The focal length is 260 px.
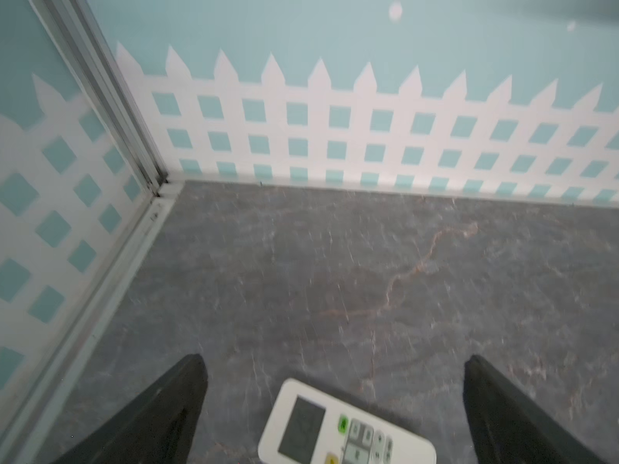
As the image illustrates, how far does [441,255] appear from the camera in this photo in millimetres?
327

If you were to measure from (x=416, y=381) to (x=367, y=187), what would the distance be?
0.27 meters

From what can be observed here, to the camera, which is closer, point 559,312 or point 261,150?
point 559,312

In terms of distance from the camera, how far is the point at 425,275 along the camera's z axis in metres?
0.31

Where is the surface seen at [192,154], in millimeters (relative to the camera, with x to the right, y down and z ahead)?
(-184, -117, 429)

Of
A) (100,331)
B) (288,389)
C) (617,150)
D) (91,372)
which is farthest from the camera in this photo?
(617,150)

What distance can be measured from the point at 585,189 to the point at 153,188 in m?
0.73

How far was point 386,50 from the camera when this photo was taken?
298mm

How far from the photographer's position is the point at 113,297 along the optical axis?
11.92 inches

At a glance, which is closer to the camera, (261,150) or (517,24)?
(517,24)

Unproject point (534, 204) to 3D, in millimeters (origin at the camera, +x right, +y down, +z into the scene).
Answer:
(357, -41, 382)

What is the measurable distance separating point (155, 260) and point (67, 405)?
138 millimetres

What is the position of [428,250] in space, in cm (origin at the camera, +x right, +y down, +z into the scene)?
(15.8, 2.3, 33.3)

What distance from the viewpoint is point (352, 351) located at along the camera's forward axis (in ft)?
0.86

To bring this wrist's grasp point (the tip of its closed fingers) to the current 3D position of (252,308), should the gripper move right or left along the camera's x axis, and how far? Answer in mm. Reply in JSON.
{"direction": "left", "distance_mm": 68}

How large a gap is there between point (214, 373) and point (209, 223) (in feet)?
0.58

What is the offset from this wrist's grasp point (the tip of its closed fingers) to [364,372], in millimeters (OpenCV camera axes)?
(47, 78, 154)

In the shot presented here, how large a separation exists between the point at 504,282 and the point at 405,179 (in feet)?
0.67

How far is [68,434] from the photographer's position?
0.23m

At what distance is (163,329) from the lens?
0.909 feet

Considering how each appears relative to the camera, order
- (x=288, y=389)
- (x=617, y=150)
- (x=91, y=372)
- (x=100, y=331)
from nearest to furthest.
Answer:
(x=288, y=389)
(x=91, y=372)
(x=100, y=331)
(x=617, y=150)

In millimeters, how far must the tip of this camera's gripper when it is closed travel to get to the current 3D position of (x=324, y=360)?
176

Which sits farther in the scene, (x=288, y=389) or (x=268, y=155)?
(x=268, y=155)

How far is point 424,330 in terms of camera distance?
27.1 centimetres

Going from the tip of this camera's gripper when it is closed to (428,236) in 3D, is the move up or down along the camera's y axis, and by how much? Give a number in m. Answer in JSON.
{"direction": "up", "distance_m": 0.042}

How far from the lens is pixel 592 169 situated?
381 millimetres

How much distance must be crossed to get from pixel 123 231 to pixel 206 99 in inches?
8.58
